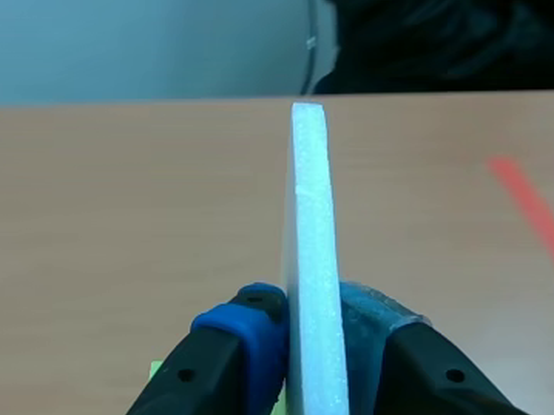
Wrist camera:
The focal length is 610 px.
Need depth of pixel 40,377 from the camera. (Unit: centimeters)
27.5 centimeters
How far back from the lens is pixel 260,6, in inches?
36.0 inches
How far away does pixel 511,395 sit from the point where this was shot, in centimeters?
28.4 centimeters
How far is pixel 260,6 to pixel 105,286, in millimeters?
682 millimeters
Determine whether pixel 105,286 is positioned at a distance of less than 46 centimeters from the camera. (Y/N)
Y
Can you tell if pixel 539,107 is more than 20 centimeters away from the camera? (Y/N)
Y
